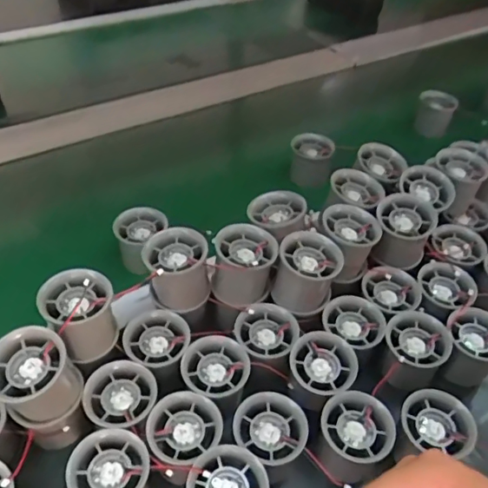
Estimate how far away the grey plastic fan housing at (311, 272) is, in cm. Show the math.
Opposite edges: (323, 235), (284, 308)
Real size ≈ 7.7 cm
Size in the image = √((323 - 284)² + (308 - 235)²) = 83 px
Focal length ≈ 520 px
Depth = focal length × real size / size in the image = 520 × 7.7 / 83 = 48.2 cm
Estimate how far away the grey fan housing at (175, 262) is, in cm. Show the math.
Opposite edges: (176, 227), (176, 311)
Real size ≈ 7.7 cm
Size in the image = 311 - 227 = 84 px
Depth = focal length × real size / size in the image = 520 × 7.7 / 84 = 47.7 cm
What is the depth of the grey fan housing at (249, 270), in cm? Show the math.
Opposite edges: (244, 223), (244, 306)
Real size ≈ 7.7 cm
Size in the image = 306 - 223 = 83 px
Depth = focal length × real size / size in the image = 520 × 7.7 / 83 = 48.2 cm
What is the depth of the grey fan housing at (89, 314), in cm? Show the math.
Opposite edges: (77, 268), (77, 364)
Real size ≈ 8.0 cm
Size in the image = 364 - 268 = 96 px
Depth = focal length × real size / size in the image = 520 × 8.0 / 96 = 43.3 cm
